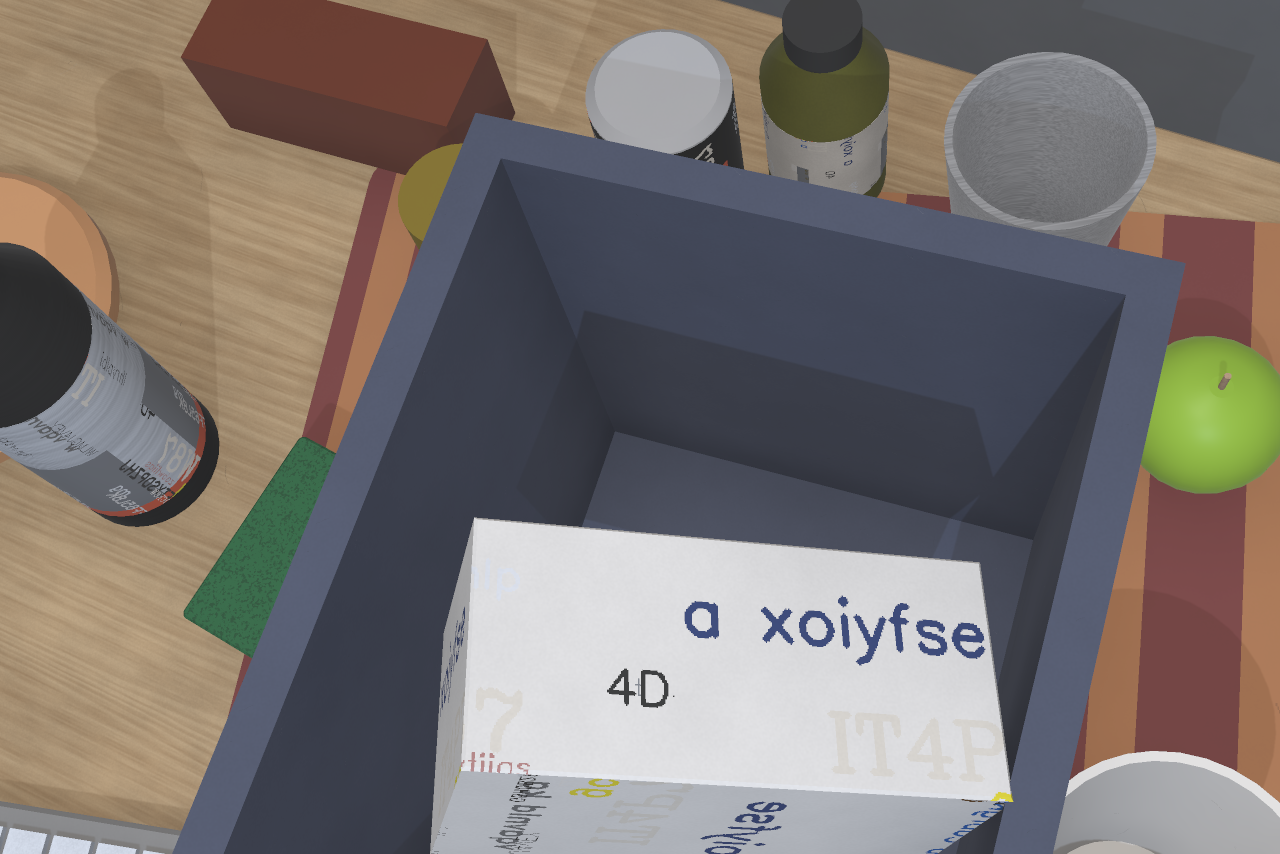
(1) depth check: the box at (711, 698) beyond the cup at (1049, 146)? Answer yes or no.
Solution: no
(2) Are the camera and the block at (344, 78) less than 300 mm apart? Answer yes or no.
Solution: no
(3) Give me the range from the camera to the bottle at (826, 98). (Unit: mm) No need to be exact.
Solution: 570 mm
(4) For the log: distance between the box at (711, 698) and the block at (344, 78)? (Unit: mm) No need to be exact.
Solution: 398 mm
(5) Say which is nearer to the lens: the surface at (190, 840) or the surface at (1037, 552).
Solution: the surface at (190, 840)
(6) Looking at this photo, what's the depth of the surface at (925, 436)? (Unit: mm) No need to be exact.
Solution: 517 mm
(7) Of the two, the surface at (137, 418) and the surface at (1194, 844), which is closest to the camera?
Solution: the surface at (1194, 844)
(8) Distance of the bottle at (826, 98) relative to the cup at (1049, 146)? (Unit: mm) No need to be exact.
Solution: 93 mm
